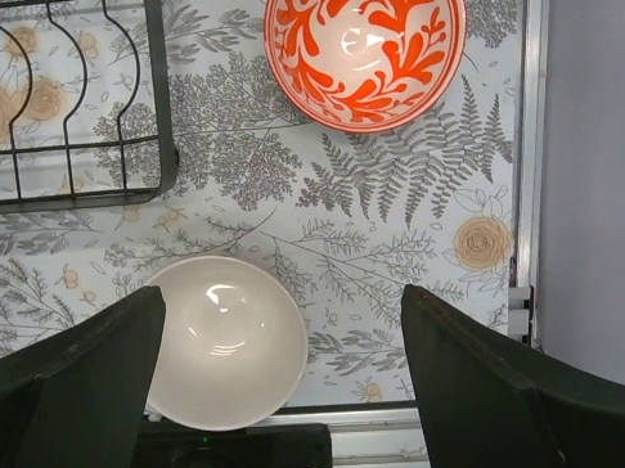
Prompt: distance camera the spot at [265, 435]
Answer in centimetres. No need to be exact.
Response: It's roughly 40 cm from the lens.

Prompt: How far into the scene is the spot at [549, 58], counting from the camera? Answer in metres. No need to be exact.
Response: It's 0.38 m away.

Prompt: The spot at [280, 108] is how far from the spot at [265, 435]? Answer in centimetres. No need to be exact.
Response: Somewhere around 25 cm.

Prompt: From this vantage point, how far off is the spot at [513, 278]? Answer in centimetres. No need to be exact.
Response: It's roughly 40 cm from the lens.

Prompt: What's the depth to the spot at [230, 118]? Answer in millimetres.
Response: The depth is 347 mm.

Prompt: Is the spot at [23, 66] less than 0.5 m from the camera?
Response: Yep

